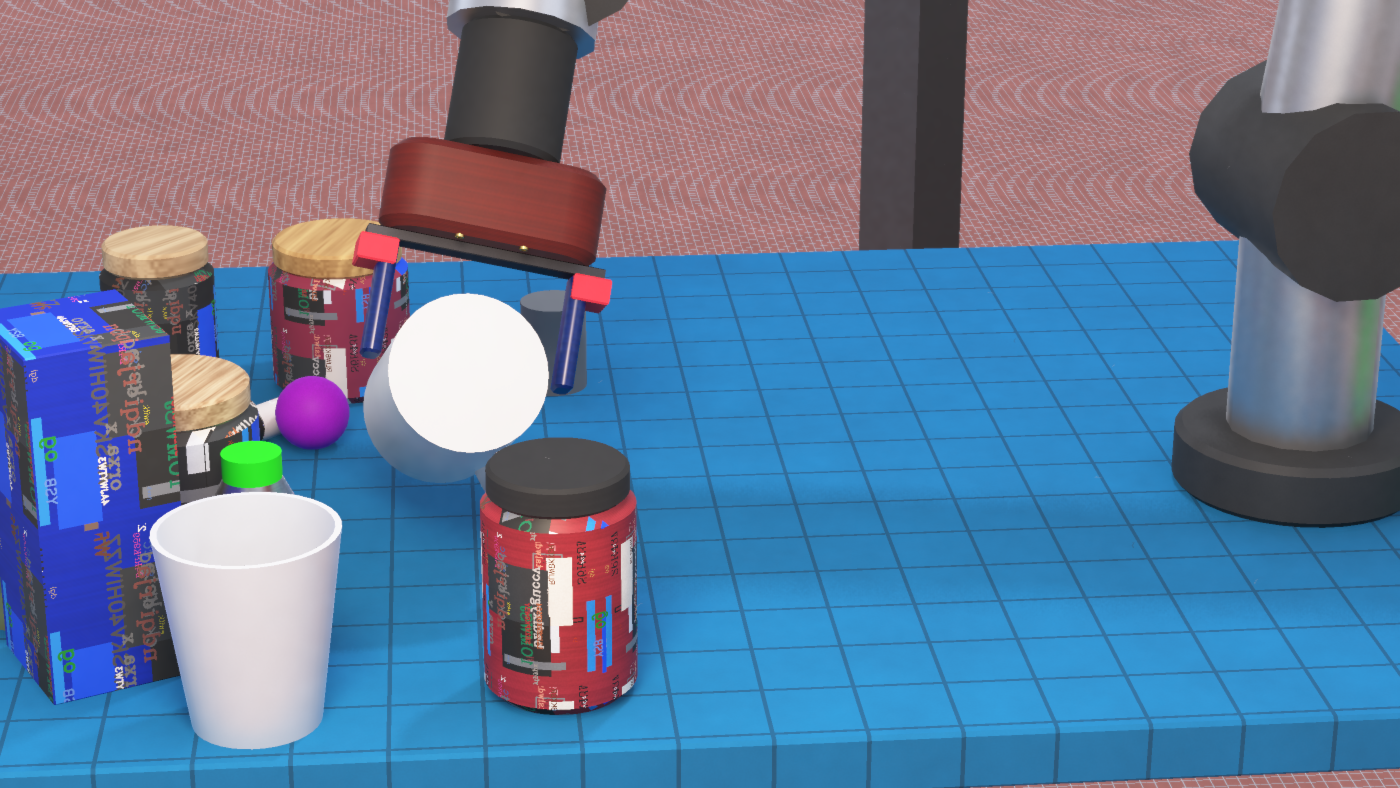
Operator: Check: the spot at (333,495) nearer than 1.2 m to camera? (yes/no)
Robot: no
Operator: Now determine: the jar @ (559,575) or the spot at (1149,787), which is farther from the camera?
Robot: spot at (1149,787)
Operator: Depth check: which is nearer the camera, the spot at (373,211) or the box @ (85,492)?
Robot: box @ (85,492)
Operator: Estimate the camera's range to the cup @ (250,612). I need it in m.
Robot: 1.27
Operator: Compute the norm of the vector from the box @ (85,492) to the cup @ (250,612). I need it in m.
Robot: 0.11
Operator: Kindly provide the distance between the jar @ (559,575) and the spot at (1158,702). I need it in m.
Robot: 0.29
